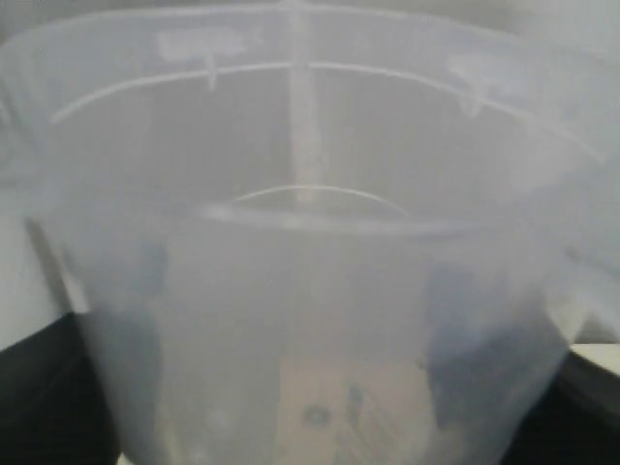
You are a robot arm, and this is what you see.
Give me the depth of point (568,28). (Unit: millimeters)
around 197 mm
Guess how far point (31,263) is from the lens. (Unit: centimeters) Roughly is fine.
around 28 cm
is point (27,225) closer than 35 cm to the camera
yes
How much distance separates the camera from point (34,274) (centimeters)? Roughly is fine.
around 29 cm
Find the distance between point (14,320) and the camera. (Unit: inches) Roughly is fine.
around 11 in
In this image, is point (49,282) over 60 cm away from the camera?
no
